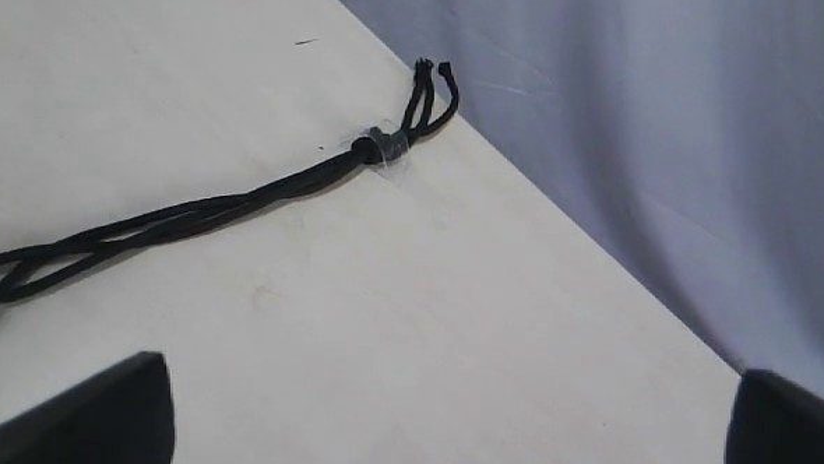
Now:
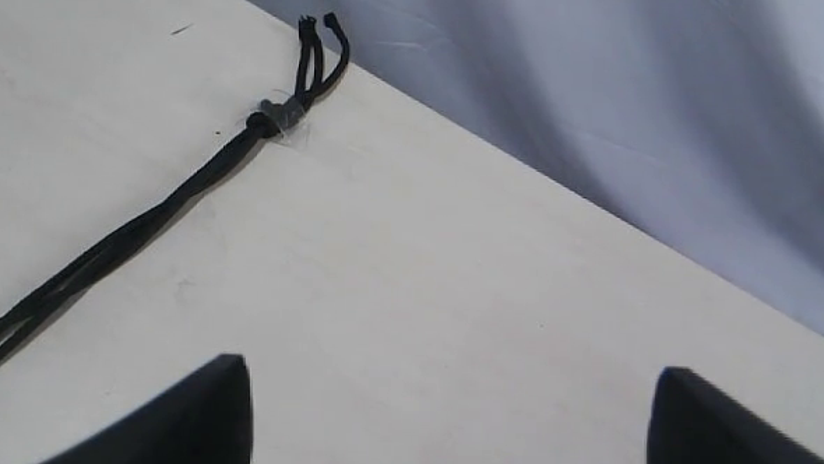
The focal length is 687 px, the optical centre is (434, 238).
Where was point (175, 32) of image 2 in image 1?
[298, 43]
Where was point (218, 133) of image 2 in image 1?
[321, 148]
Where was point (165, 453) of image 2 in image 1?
on the gripper
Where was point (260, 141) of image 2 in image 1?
[360, 166]
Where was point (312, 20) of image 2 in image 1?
[429, 64]
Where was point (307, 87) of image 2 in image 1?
[413, 125]
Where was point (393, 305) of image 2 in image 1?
[460, 363]
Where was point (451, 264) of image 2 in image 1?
[524, 336]
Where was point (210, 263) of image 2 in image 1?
[289, 274]
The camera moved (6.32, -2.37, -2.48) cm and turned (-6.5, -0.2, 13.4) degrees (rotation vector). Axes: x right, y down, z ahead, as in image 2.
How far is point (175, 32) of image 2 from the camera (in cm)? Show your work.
Same point in image 1: (298, 43)
Lens distortion: small
Without the rotation = (298, 43) rotated by (6.5, 0.2, -13.4) degrees = (243, -5)
Shift in x = 243 − 175 = 68 px
Pixels from centre = 243 − 434 = -191 px
Depth = (focal length × move right − pixels from centre × move ahead) ÷ shift = (687 × 6.32 − (-191) × (-2.48)) ÷ 68 = (4341.84 − 473.68) ÷ 68 = 3868.16 ÷ 68 = 56.9 cm
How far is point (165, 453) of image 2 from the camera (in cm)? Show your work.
Same point in image 1: it moves with the camera, so can't triangulate
Depth ≈ 8.5 cm
